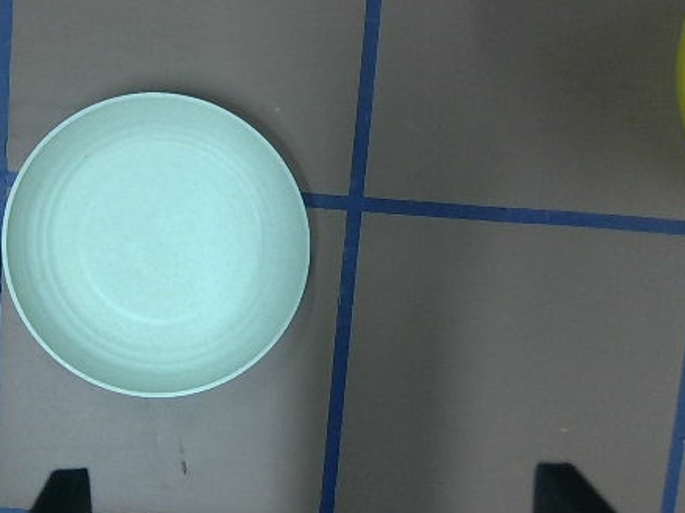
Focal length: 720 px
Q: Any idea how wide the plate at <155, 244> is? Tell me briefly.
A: My estimate is 19.9 centimeters.
